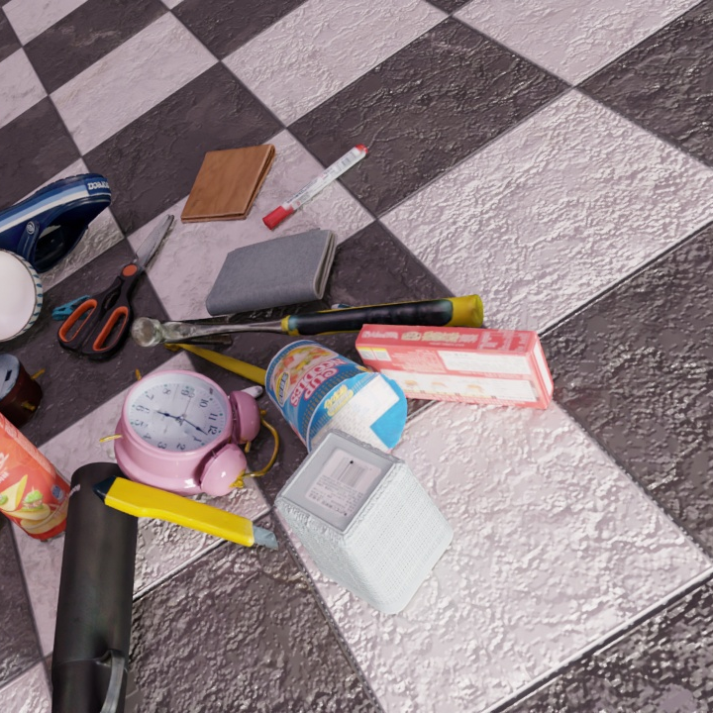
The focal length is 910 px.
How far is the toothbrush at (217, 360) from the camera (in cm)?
94.5
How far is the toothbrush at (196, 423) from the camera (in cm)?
91.9
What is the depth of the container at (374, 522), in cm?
69.9
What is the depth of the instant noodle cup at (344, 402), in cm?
80.5
